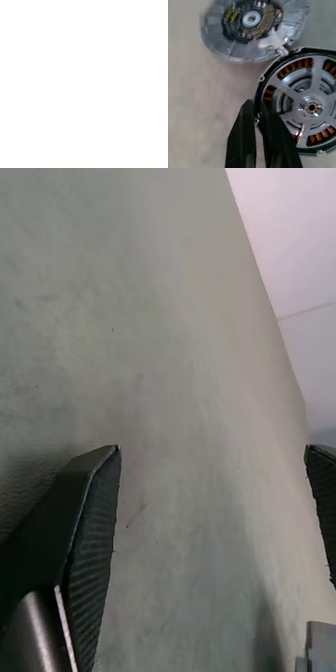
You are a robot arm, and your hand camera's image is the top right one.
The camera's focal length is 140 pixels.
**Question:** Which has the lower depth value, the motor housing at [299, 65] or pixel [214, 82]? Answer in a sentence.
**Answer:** Comparing the motor housing at [299, 65] with pixel [214, 82], the nearer to the camera is the motor housing at [299, 65].

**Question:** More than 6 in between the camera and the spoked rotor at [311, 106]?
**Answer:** no

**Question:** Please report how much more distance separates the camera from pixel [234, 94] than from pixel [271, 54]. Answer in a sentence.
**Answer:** Measured from the camera, pixel [234, 94] sits behind pixel [271, 54] by 0.9 in.

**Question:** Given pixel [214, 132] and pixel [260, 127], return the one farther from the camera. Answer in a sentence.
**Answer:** Ranking pixel [214, 132] and pixel [260, 127] by depth, the farther comes out as pixel [214, 132].

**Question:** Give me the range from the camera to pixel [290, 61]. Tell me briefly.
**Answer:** The depth of pixel [290, 61] is 3.8 in.

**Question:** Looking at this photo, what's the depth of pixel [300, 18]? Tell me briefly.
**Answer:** From the lens, pixel [300, 18] is about 4.5 in away.

